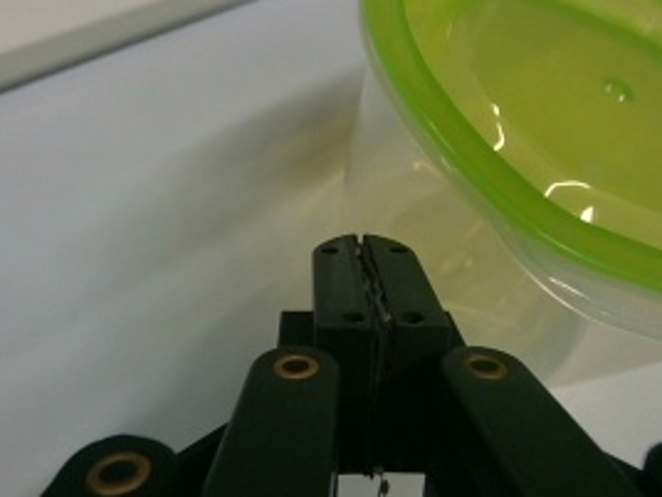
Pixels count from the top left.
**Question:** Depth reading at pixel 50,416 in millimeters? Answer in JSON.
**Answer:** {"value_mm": 109}

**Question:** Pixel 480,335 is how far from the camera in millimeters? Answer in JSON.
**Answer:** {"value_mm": 141}

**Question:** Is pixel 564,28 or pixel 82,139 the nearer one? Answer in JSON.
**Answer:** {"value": "pixel 82,139"}

